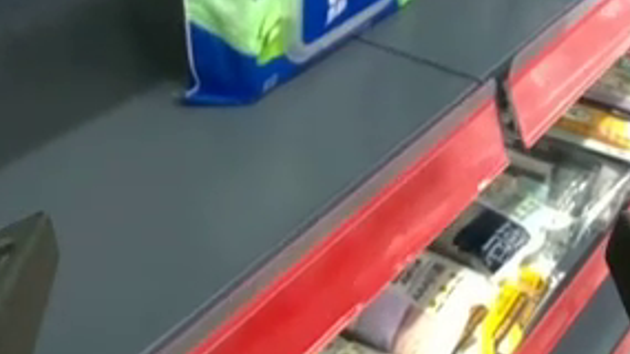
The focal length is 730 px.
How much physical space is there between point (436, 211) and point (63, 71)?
8.86 inches

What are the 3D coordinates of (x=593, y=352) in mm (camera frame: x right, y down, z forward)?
(468, 297, 1214)

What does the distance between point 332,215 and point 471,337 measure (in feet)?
1.60

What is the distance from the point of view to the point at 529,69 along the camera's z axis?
425 millimetres

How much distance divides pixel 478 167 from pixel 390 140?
0.06 m

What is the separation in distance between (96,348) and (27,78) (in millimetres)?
214

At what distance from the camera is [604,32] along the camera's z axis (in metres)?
0.49

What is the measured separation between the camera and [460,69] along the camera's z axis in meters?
0.41

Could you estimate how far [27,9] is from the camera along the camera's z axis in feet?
1.59

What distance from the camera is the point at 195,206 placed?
1.040ft

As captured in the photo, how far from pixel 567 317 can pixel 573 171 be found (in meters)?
0.20

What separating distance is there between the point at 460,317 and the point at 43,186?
0.51m

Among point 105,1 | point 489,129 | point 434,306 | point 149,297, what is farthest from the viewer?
point 434,306

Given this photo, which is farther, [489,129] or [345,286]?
[489,129]

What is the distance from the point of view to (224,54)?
1.207 ft

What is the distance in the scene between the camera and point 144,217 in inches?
12.28

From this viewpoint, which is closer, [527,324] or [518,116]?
[518,116]

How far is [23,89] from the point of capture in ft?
1.32

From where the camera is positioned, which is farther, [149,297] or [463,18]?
[463,18]

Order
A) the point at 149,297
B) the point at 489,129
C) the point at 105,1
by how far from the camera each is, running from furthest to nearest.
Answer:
the point at 105,1, the point at 489,129, the point at 149,297

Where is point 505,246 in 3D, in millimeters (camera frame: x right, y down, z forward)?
(199, 75, 772)

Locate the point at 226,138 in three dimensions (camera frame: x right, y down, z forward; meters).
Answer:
(-0.044, -0.018, 0.360)

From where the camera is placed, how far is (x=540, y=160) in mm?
956
